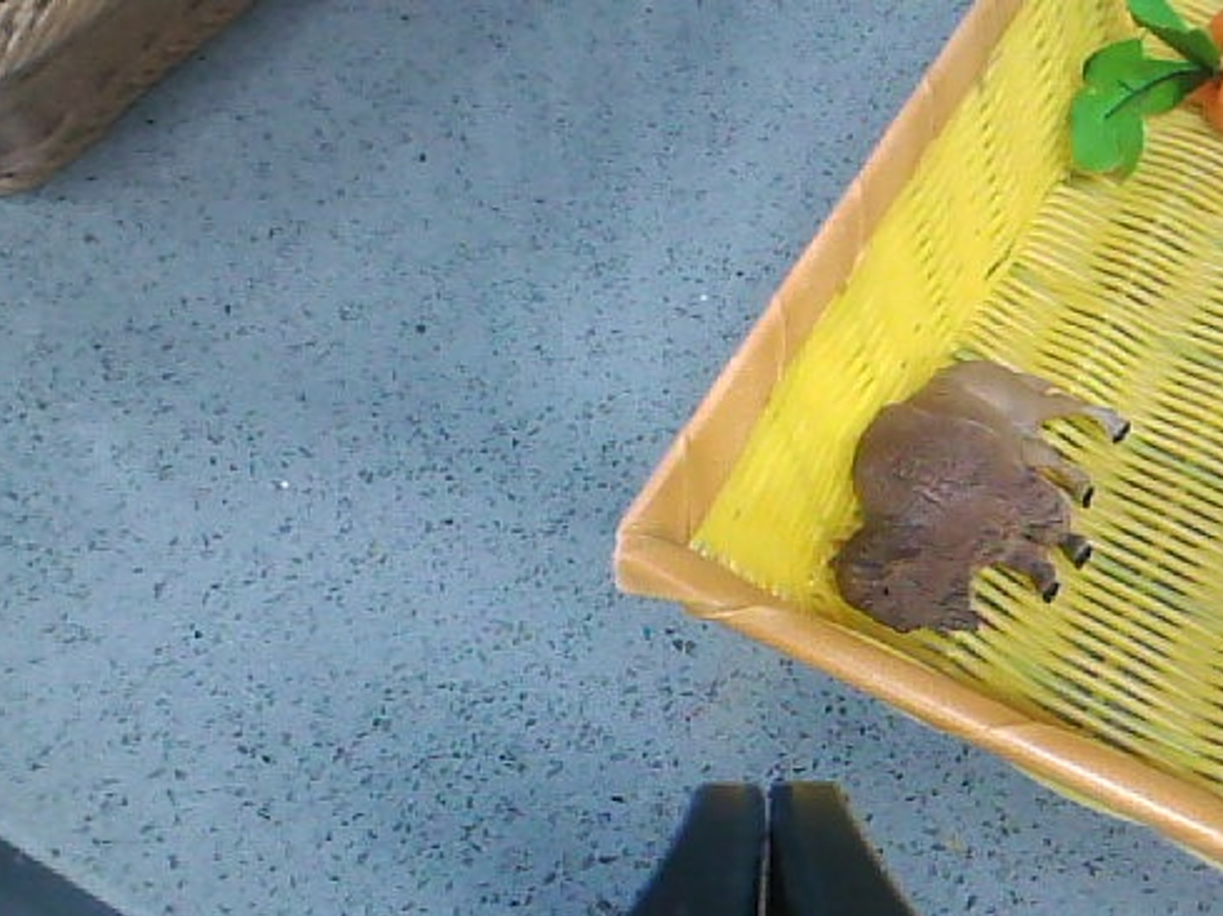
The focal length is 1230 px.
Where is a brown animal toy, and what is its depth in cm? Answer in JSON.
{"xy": [964, 489], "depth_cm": 29.1}
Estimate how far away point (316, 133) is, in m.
0.395
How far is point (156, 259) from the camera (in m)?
0.368
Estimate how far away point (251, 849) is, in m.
0.287
